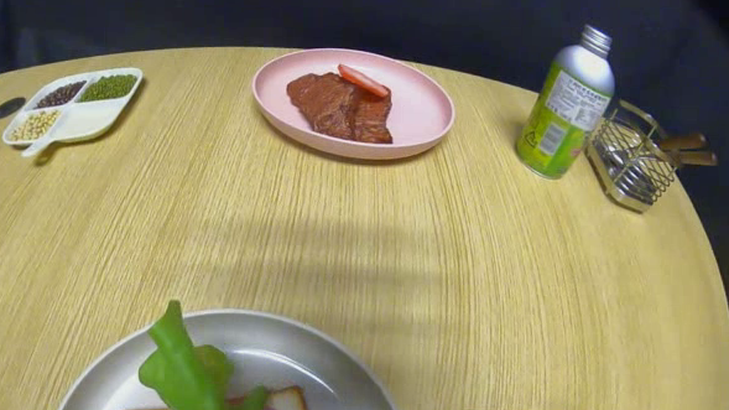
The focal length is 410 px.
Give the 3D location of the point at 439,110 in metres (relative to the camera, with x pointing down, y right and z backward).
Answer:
(-0.116, 0.087, -0.425)

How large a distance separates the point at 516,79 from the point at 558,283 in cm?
39.8

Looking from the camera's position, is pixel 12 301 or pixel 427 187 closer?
pixel 12 301

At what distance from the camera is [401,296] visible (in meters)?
0.28

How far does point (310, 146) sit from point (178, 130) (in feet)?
0.44

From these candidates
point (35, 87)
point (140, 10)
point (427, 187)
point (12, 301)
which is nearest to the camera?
point (12, 301)

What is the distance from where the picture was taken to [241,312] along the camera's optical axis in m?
0.22

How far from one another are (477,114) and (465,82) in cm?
9.0

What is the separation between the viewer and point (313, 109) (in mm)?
382

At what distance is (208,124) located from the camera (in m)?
0.39

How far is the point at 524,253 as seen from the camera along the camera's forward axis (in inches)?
12.72

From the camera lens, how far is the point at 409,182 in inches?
14.15

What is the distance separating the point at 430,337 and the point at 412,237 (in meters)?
0.09

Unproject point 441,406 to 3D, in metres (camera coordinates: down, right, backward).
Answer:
(0.138, 0.058, -0.226)

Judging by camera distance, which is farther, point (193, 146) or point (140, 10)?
point (140, 10)

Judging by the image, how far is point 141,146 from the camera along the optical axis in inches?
13.95

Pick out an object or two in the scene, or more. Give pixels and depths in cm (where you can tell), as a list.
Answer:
- small wire basket (631, 156)
- green-labelled bottle (566, 104)
- pink plate (421, 120): 41.9 cm
- grey round plate (347, 385): 21.2 cm
- leafy greens (189, 384)
- round wooden table (527, 301): 29.1 cm

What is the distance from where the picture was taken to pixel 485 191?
36.7cm
